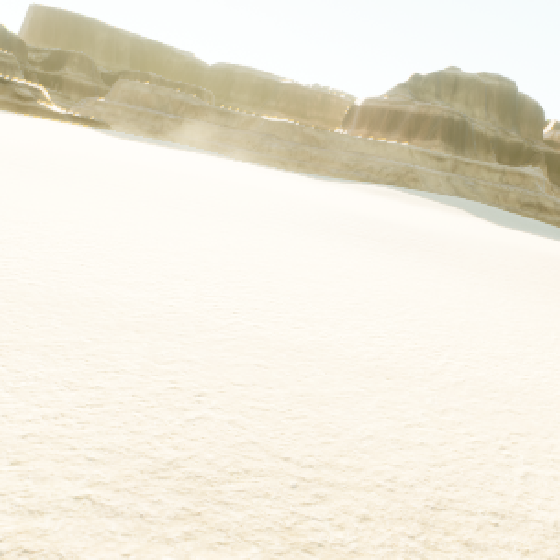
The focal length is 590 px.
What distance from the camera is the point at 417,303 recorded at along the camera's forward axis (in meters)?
14.4

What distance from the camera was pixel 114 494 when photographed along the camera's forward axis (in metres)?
4.77

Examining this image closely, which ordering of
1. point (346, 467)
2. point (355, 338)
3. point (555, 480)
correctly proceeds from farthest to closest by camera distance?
point (355, 338) > point (555, 480) > point (346, 467)

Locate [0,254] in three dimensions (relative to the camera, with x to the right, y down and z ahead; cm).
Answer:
(-513, -46, 1144)

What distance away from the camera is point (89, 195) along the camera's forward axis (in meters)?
21.8

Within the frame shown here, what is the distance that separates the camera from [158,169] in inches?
1660

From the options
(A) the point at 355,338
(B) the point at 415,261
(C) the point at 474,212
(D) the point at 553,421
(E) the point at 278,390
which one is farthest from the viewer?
(C) the point at 474,212

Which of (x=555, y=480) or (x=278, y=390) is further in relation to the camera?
(x=278, y=390)

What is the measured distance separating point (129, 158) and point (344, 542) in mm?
45907

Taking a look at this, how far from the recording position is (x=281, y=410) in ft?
22.6

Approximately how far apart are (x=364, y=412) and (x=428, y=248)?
21.4m

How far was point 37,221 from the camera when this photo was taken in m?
15.3

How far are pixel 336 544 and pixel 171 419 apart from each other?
2.33 metres

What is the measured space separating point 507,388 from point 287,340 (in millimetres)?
3662

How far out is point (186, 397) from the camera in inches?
266

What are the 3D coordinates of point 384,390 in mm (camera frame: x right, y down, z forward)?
(1490, 1559, 8125)

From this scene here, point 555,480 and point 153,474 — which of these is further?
point 555,480

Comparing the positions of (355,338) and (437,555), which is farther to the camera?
(355,338)

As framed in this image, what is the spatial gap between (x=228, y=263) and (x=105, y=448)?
9528 mm

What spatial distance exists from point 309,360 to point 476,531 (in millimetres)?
4043

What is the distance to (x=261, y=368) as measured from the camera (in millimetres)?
8107

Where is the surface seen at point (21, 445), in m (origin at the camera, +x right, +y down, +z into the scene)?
(-2.21, 1.44, 5.26)

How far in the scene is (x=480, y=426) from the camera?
7440mm
